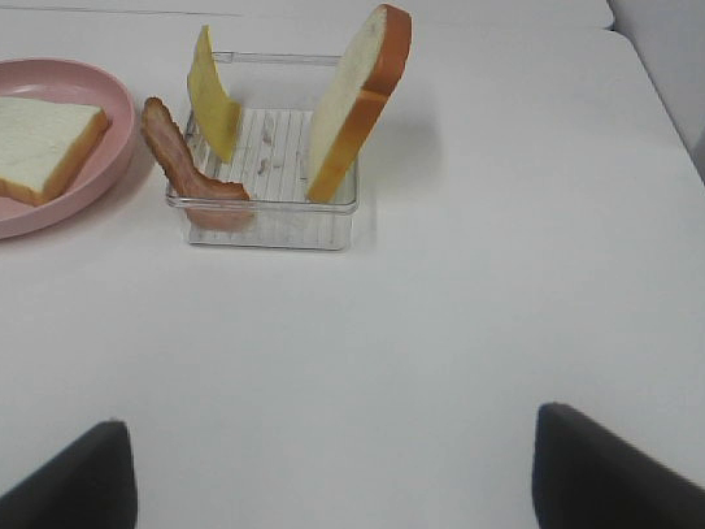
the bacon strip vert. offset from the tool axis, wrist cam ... Up by 1.4cm
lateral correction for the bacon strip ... Left
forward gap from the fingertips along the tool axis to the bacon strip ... 34.7cm
